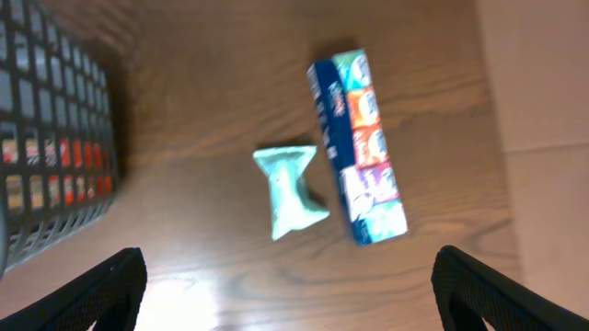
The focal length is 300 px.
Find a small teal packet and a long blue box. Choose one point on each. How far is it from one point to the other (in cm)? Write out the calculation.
Small teal packet: pixel (290, 192), depth ≈ 41.0 cm
Long blue box: pixel (359, 148), depth ≈ 40.8 cm
Difference across the image ≈ 11.2 cm
Depth difference = 41.0 − 40.8 = 0.2 cm
Distance = √(difference across the image² + depth difference²) = √(11.2² + 0.2²) = 11.2 cm
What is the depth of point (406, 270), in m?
0.471
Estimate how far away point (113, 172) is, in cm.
38.1
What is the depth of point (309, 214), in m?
0.416
